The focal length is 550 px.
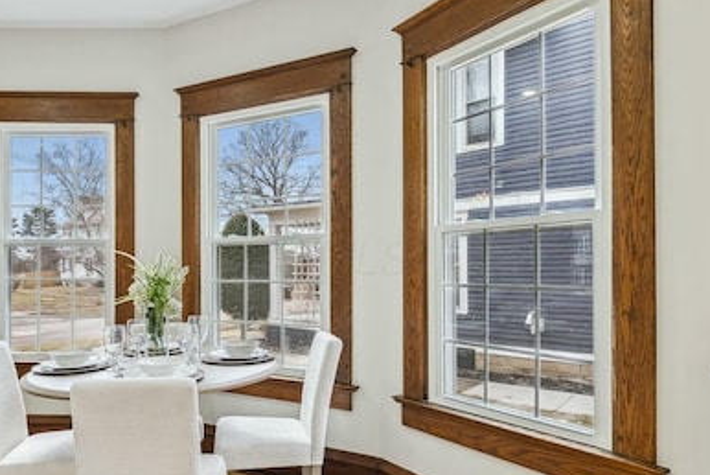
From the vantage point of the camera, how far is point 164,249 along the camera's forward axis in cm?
352

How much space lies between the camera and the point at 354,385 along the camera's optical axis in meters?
2.98

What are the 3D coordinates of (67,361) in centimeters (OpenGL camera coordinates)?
(-128, -55, -230)

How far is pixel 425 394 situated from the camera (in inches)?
104

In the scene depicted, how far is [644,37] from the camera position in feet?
6.24

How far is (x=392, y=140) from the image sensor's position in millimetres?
2865

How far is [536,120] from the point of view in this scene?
2.31 metres

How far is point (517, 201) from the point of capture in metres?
2.36

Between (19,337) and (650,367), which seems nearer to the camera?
(650,367)

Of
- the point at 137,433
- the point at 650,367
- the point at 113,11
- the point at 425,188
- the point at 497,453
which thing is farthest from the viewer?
the point at 113,11

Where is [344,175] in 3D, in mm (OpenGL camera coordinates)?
(-66, 331, -3024)

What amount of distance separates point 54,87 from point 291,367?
2435 millimetres

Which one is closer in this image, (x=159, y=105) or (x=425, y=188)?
(x=425, y=188)

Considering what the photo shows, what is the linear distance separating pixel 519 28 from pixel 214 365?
6.38 ft

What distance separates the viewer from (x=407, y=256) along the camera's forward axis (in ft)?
8.93

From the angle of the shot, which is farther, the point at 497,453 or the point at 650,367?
the point at 497,453

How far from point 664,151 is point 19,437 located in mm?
2647

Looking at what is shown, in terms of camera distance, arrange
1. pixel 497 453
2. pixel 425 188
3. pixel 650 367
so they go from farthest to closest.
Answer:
pixel 425 188 → pixel 497 453 → pixel 650 367

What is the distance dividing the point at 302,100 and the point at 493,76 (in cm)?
114

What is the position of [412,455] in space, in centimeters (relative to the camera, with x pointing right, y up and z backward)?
(27, -105, -267)

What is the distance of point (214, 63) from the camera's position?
347cm

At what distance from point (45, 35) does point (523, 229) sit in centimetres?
329

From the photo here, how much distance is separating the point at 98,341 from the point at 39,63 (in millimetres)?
1913
